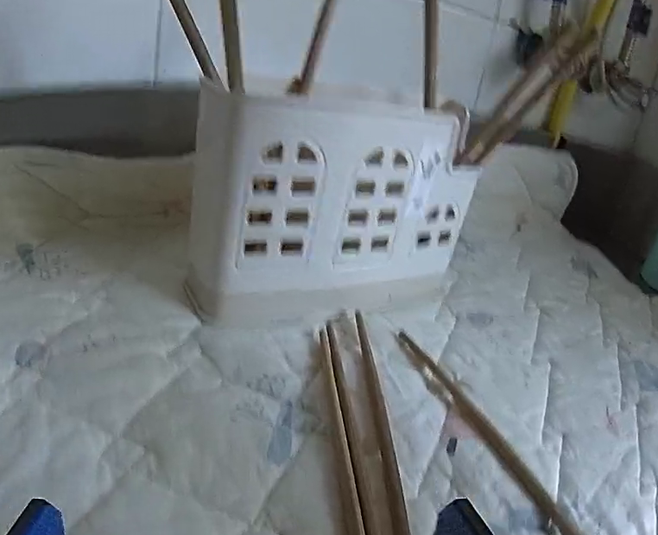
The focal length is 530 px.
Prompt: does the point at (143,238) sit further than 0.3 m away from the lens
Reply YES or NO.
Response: YES

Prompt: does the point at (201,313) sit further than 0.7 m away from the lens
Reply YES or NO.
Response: NO

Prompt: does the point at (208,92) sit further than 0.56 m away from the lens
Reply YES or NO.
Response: NO

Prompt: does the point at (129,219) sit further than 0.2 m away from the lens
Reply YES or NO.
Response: YES

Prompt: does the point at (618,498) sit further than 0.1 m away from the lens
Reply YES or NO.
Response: YES

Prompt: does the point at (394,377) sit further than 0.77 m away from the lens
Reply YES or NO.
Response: NO

